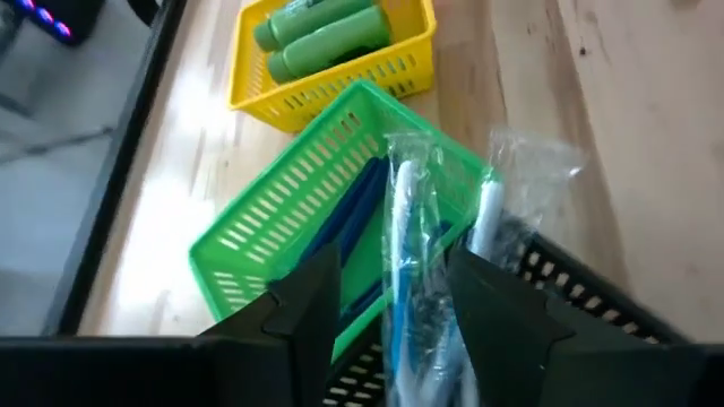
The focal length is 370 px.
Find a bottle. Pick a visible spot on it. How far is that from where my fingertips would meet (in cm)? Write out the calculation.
Where the fingertips would meet: pixel (398, 271), depth ≈ 11.0 cm
Bottle: pixel (355, 35), depth ≈ 29.7 cm
Ahead = object depth - fingertip depth = 29.7 - 11.0 = 18.7 cm
Right of the fingertips ≈ -1.8 cm
Down from the fingertips ≈ -15.9 cm
Straight-line distance = sqrt(ahead^2 + right^2 + down^2) = sqrt(18.7^2 + (-1.8)^2 + (-15.9)^2) = 24.6 cm
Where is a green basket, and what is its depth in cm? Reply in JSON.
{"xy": [250, 248], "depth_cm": 26.2}
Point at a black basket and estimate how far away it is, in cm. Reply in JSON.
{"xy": [360, 391], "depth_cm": 19.9}
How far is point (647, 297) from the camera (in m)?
0.191
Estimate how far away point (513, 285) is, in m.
0.078
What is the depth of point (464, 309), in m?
0.092
